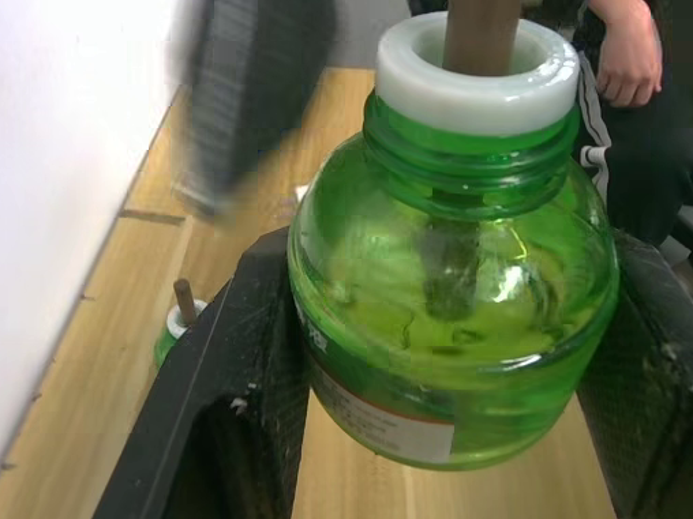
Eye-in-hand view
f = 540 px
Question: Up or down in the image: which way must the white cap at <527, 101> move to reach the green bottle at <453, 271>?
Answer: Down.

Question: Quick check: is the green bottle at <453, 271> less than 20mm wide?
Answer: No.

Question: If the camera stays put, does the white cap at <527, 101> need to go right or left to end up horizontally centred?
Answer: Left.

